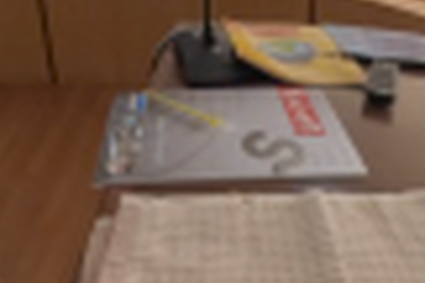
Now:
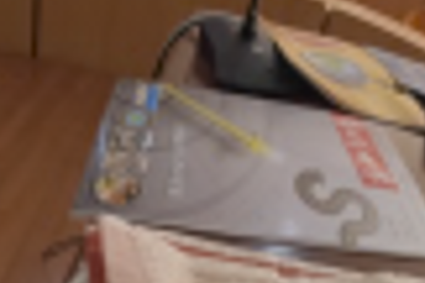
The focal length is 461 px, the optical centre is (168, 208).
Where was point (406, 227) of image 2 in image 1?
[328, 158]
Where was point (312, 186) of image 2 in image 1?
[255, 141]
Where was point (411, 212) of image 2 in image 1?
[334, 147]
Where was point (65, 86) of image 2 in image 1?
[87, 105]
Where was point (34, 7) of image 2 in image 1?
[44, 37]
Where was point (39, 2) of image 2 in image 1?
[48, 32]
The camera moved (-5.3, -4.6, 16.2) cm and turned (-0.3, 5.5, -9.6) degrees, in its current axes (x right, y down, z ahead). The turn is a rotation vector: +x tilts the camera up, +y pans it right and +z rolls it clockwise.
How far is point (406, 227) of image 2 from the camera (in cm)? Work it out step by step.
In image 1: (328, 158)
Lens distortion: too large to triangulate
Depth by eye ≈ 32.2 cm
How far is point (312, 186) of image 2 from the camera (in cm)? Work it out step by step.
In image 1: (255, 141)
Lens distortion: too large to triangulate
Depth by eye ≈ 34.5 cm
